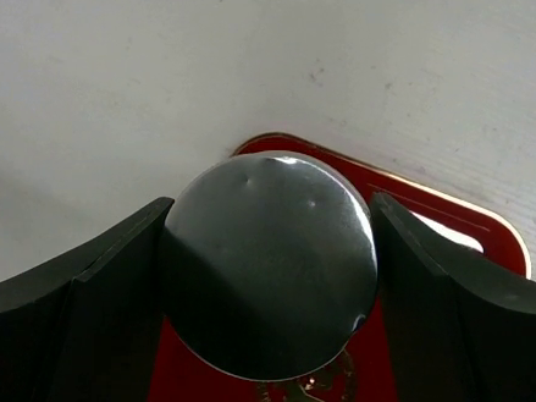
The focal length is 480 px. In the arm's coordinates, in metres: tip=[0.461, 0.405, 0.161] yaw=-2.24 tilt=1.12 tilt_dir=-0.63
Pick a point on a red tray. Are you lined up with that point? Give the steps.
Red tray: pixel (348, 397)
Going straight down, the gripper lands at: (272, 207)
Gap right in the picture ≈ 0.024 m
Gap up in the picture ≈ -0.087 m
Picture right, in the arm's axes = (cos(yaw), sin(yaw)) = (cos(-2.24), sin(-2.24)) = (-0.620, -0.784)
Picture up, in the arm's axes = (-sin(yaw), cos(yaw)) = (0.784, -0.620)
Move = gap right × picture right + gap up × picture up = 0.024 × (-0.620, -0.784) + (-0.087) × (0.784, -0.620) = (-0.083, 0.035) m
New position = tip + move = (0.461, 0.405) + (-0.083, 0.035) = (0.378, 0.440) m
Length of the move = √((-0.083)² + 0.035²) = 0.090 m
Lined up (within 0.02 m)? 0.090 ≥ 0.02, so no
